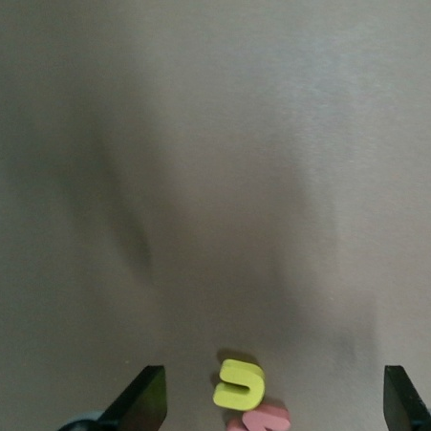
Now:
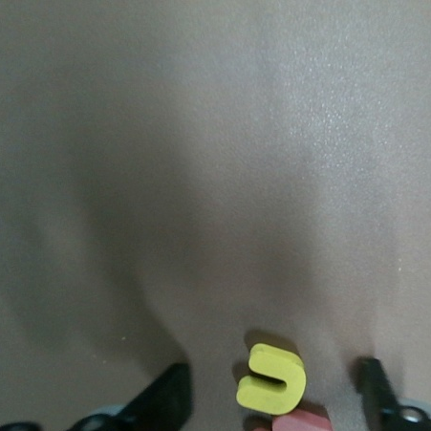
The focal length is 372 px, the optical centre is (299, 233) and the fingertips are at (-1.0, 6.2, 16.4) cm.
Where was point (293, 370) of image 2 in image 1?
[254, 378]
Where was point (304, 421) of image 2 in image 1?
[266, 413]
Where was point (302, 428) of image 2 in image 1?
[265, 418]
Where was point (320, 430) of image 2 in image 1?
[279, 419]
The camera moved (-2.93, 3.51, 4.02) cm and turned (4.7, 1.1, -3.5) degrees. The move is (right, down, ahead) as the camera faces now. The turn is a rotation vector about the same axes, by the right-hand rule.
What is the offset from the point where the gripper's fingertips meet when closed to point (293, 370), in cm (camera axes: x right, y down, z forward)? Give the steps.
Match in image 1: (254, 378)
Lens distortion: small
Without the rotation = (254, 378) rotated by (-4.7, -1.1, 3.5) degrees = (235, 411)
Shift in x = 235 - 293 = -58 px
Pixels from centre = 235 - 299 = -64 px
Depth = (focal length * move right - pixels from centre * move ahead) / shift = (372 * (-2.93) - (-64) * 4.02) / (-58) = (-1089.96 - (-257.28)) / (-58) = -832.68 / (-58) = 14.4 cm
Right of the camera = (x - centre x) * depth / focal length = (293 - 299) * 14.4 / 372 = -0.2 cm
Down from the camera = (y - centre y) * depth / focal length = (370 - 233) * 14.4 / 372 = 5.3 cm
Offset = (right, down, depth) - fingertips = (-0.2, 5.3, 14.4) - (-1.0, 6.2, 16.4) = (0.8, -0.9, -2.0) cm
Would the fingertips close on that exact spot? maybe
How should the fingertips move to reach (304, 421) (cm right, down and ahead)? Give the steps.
Match in image 1: (266, 413)
Lens distortion: small
Without the rotation = (266, 413) rotated by (-4.7, -1.1, 3.5) degrees = (245, 450)
Shift in x = 245 - 304 = -59 px
Pixels from centre = 245 - 299 = -54 px
Depth = (focal length * move right - pixels from centre * move ahead) / shift = (372 * (-2.93) - (-54) * 4.02) / (-59) = (-1089.96 - (-217.08)) / (-59) = -872.88 / (-59) = 14.8 cm
Right of the camera = (x - centre x) * depth / focal length = (304 - 299) * 14.8 / 372 = 0.2 cm
Down from the camera = (y - centre y) * depth / focal length = (421 - 233) * 14.8 / 372 = 7.5 cm
Offset = (right, down, depth) - fingertips = (0.2, 7.5, 14.8) - (-1.0, 6.2, 16.4) = (1.2, 1.3, -1.6) cm
Would the fingertips close on that exact spot? maybe
